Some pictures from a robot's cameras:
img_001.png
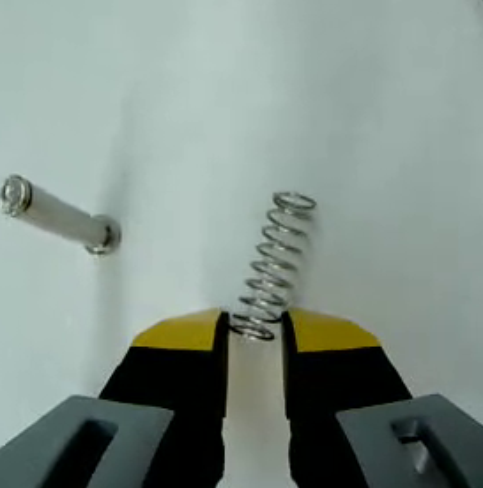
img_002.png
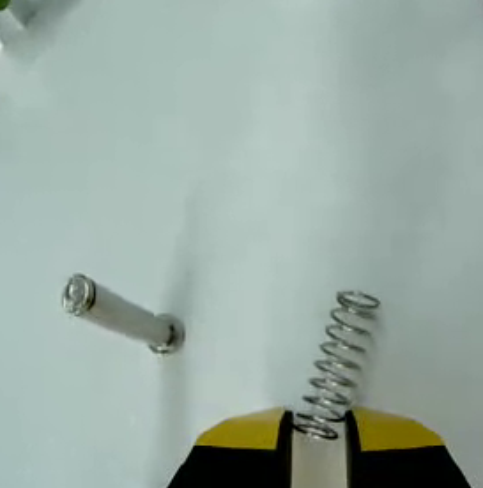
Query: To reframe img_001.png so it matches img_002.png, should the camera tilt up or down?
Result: Up
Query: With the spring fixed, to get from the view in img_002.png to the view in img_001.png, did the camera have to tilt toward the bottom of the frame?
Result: Yes
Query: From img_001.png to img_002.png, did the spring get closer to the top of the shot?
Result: No
